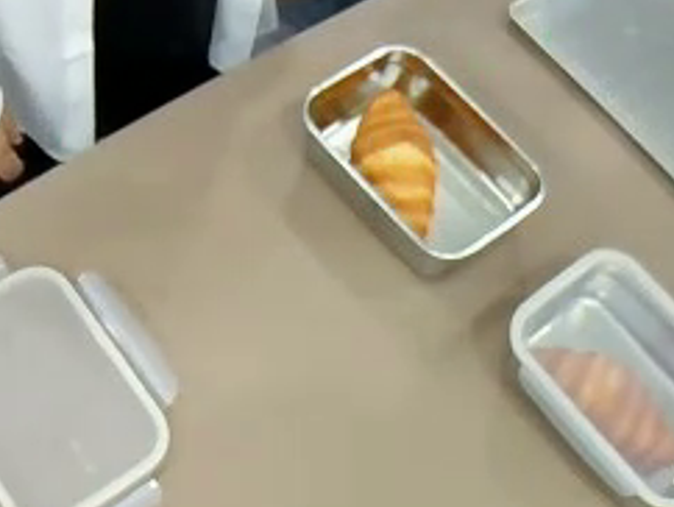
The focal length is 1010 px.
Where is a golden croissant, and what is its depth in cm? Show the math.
Location: (391, 146)
Edges: (373, 188), (430, 143)
Apparent size = √((430 - 373)² + (188 - 143)²) = 73 px
True size ≈ 5.8 cm
Distance = focal length · true size / apparent size = 1010 · 5.8 / 73 = 80.2 cm
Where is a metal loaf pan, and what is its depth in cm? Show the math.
Location: (491, 185)
Edges: (341, 72), (495, 240)
Apparent size = √((495 - 341)² + (240 - 72)²) = 228 px
True size ≈ 18.7 cm
Distance = focal length · true size / apparent size = 1010 · 18.7 / 228 = 82.8 cm
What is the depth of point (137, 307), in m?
0.74
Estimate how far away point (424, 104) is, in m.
0.83
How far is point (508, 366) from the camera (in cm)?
77.6
